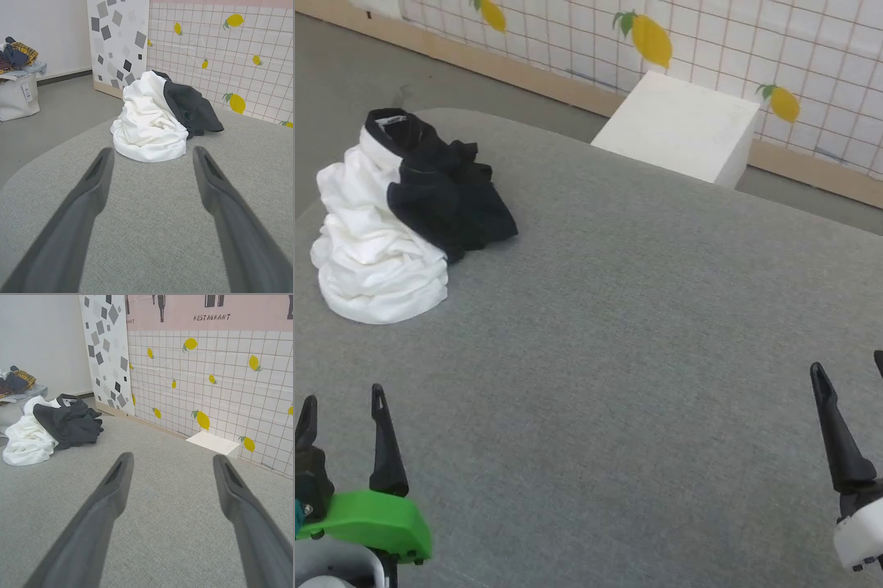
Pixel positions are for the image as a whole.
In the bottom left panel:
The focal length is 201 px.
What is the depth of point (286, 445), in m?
0.765
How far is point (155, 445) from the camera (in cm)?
47.0
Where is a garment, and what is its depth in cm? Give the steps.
Position in the image: (39, 433)
Edges: (30, 464), (31, 398)
Size in pixels = √((31 - 30)² + (464 - 398)²) = 66 px
Physical size ≈ 15.1 cm
Distance from the camera = focal length × physical size / size in pixels = 201 × 15.1 / 66 = 46.0 cm
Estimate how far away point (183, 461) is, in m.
0.406
